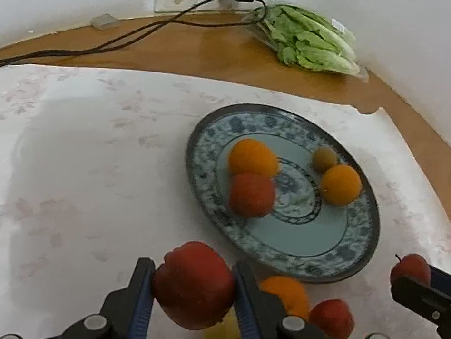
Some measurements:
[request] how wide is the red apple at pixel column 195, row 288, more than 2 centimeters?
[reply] yes
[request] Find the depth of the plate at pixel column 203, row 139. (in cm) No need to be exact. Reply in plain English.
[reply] It's about 23 centimeters away.
